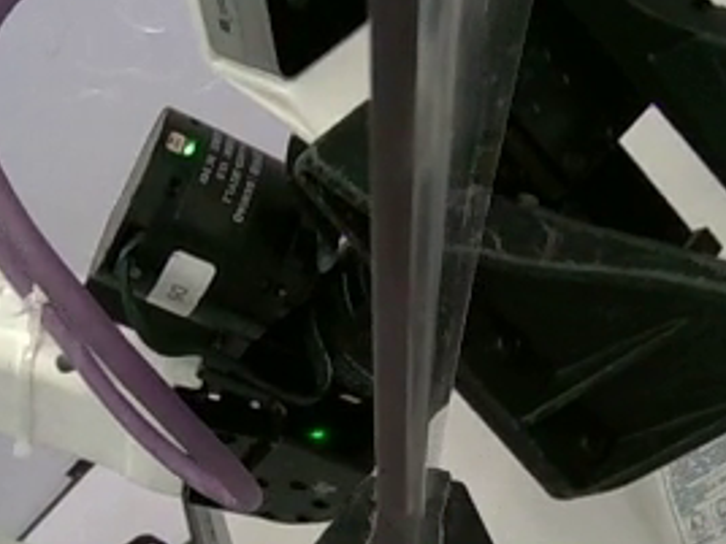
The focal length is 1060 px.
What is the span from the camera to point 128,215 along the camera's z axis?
0.985 feet

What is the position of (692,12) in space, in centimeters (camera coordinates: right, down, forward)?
(8.4, -6.6, 27.2)

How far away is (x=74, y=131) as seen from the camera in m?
0.818

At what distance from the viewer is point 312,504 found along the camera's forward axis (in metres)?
0.380

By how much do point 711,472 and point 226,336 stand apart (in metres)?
0.222

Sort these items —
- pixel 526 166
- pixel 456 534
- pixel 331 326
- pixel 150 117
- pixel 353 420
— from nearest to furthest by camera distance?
pixel 456 534, pixel 526 166, pixel 331 326, pixel 353 420, pixel 150 117

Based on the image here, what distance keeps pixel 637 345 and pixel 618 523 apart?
314 millimetres

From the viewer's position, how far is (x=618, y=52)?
0.280 metres

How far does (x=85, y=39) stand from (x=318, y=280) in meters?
0.530

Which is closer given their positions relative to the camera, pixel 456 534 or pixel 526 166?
pixel 456 534

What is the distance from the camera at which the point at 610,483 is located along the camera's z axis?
23.2 centimetres

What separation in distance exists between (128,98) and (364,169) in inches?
24.60

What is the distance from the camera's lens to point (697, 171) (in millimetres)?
610

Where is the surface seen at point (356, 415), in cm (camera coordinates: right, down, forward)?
(-0.2, 4.8, 35.5)

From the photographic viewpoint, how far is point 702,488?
1.399 ft

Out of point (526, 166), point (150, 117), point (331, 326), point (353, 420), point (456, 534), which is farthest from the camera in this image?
point (150, 117)

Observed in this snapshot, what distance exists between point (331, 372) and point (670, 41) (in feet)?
0.479

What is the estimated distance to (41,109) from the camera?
2.640 feet

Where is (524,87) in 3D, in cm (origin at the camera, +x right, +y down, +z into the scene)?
(4.1, -4.6, 27.3)

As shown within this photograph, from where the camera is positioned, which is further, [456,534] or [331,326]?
[331,326]

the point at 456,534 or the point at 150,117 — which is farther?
the point at 150,117

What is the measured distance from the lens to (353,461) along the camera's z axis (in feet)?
1.170

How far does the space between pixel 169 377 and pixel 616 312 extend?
18.4cm
